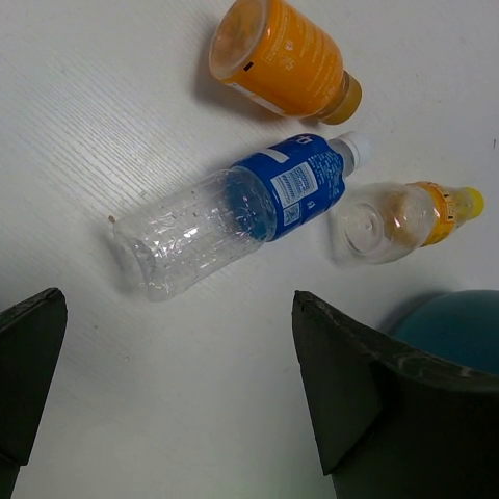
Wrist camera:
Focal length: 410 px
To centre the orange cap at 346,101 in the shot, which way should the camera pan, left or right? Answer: right
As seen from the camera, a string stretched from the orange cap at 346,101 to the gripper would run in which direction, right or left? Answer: left
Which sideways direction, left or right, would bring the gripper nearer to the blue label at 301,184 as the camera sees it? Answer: right
